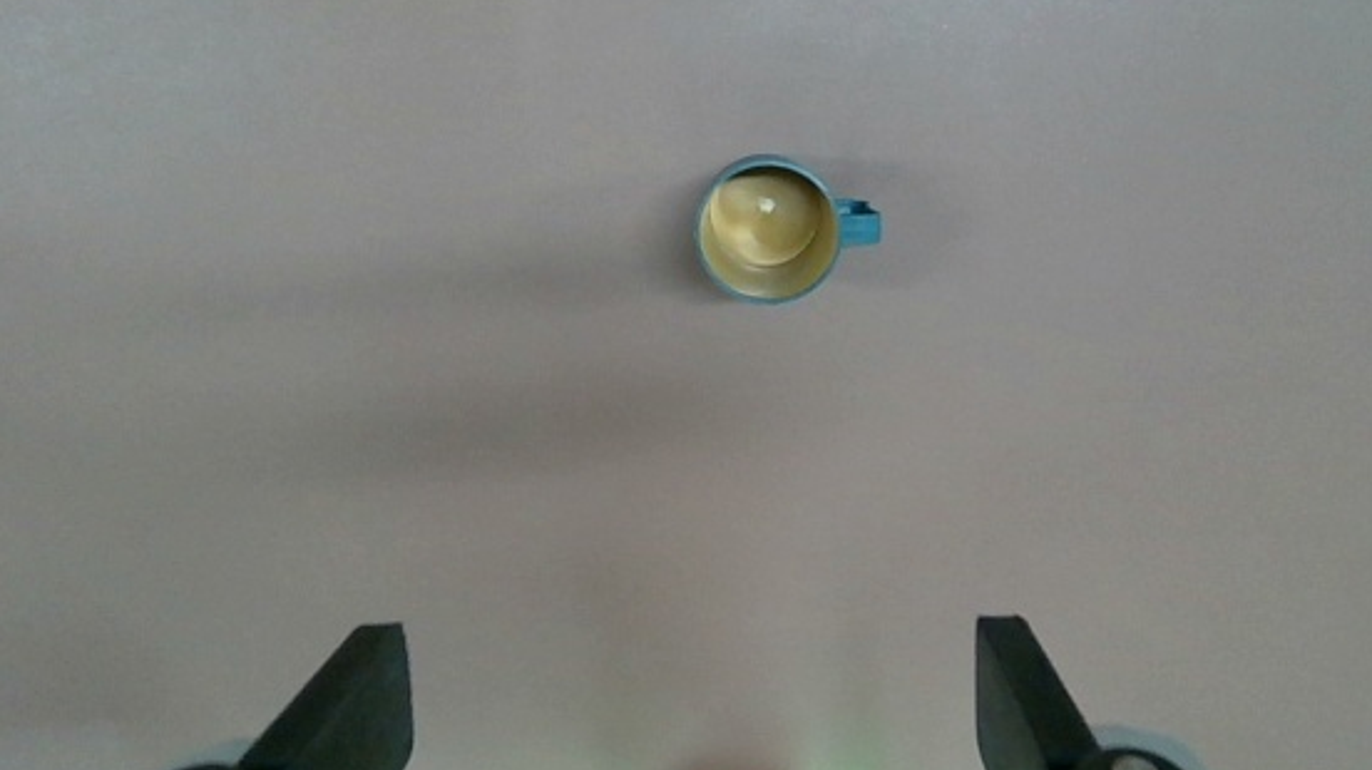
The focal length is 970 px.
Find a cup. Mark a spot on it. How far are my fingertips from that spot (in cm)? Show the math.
Where the fingertips would meet: pixel (693, 637), depth ≈ 16.4 cm
Cup: pixel (776, 232), depth ≈ 62.7 cm
Forward = object depth - fingertip depth = 62.7 - 16.4 = 46.3 cm
Right of the fingertips ≈ 2.4 cm
Down from the fingertips ≈ -9.5 cm
Total distance = √(forward² + right² + down²) = √(46.3² + 2.4² + (-9.5)²) = 47.3 cm
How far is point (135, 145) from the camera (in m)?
0.63
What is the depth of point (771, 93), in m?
0.62
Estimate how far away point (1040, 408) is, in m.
0.66
